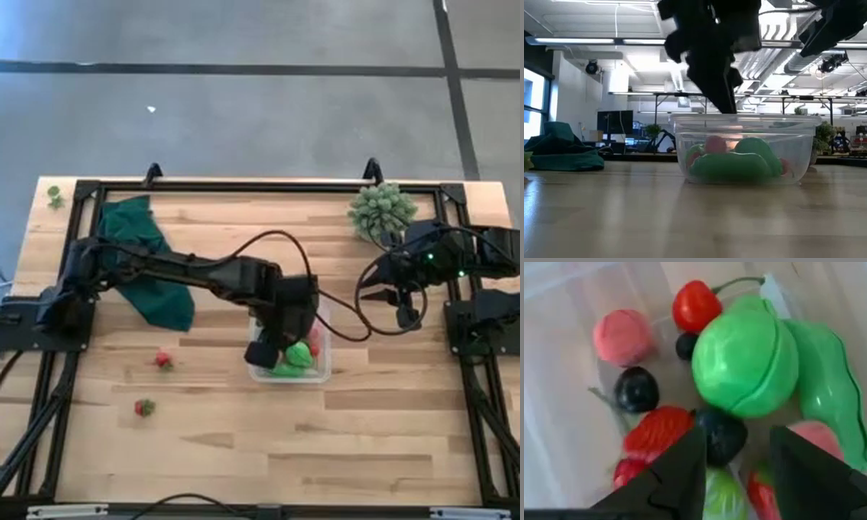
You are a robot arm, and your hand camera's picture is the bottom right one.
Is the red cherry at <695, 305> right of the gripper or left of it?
Left.
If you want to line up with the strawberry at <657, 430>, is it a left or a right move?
Left.
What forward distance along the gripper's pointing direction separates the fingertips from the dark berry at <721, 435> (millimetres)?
43 millimetres.
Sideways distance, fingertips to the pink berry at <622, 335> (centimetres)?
Left: 5 centimetres.
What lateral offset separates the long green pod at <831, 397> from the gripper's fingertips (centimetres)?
Right: 4 centimetres.
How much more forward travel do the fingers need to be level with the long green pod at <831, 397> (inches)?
2 inches.
